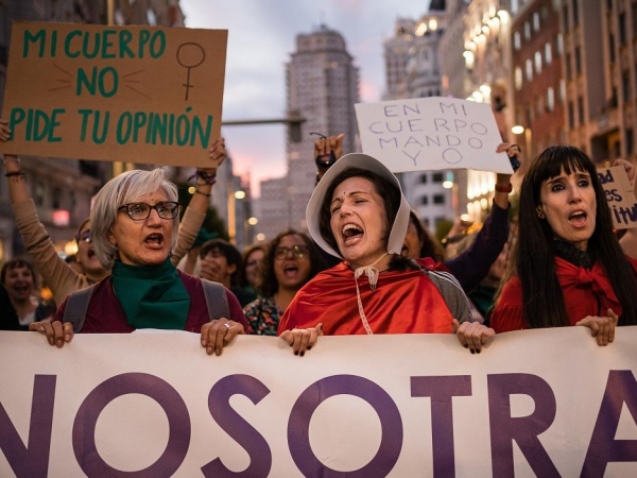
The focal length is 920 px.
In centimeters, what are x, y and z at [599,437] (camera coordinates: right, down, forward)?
(99, 70, 318)

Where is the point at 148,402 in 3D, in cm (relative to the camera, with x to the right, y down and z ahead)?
(-63, 60, 340)

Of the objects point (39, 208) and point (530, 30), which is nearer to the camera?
point (39, 208)

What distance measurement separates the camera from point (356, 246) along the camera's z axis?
3581 mm

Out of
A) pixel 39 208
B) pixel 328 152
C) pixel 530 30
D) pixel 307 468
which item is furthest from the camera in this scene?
pixel 530 30

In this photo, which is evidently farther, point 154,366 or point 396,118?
point 396,118

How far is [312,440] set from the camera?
3.31 meters

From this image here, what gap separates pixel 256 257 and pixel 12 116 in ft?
10.6

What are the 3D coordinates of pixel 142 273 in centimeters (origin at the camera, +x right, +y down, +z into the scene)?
(-70, 14, 369)

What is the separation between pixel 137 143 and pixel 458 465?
260 centimetres

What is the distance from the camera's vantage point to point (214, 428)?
3358 mm

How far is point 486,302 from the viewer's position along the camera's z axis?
21.6 feet

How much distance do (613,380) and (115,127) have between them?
2961 millimetres

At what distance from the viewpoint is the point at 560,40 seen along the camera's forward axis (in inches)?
1780

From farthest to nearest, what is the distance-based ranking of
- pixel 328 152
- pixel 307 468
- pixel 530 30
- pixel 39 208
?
1. pixel 530 30
2. pixel 39 208
3. pixel 328 152
4. pixel 307 468

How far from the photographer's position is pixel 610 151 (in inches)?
1562

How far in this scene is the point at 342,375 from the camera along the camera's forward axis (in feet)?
11.1

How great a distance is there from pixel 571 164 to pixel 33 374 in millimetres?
2241

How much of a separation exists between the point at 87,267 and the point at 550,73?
45642 millimetres

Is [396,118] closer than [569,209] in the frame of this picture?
No

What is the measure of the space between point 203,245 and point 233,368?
4.04 metres

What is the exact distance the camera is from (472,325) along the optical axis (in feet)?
10.7

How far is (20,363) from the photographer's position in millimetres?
3450
